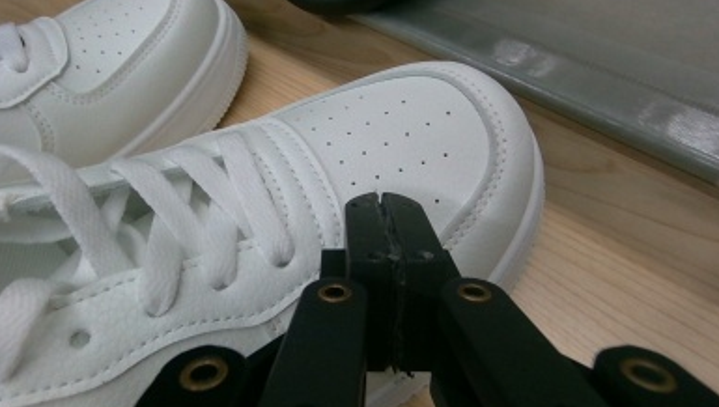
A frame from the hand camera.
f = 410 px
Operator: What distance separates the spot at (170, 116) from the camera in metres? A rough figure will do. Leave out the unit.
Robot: 0.19
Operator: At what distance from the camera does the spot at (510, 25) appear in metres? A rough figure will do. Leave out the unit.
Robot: 0.21
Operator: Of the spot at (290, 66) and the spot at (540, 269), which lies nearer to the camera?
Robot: spot at (540, 269)
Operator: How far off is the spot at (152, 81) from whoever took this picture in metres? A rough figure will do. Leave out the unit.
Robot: 0.18
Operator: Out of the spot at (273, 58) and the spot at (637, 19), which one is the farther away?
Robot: spot at (273, 58)
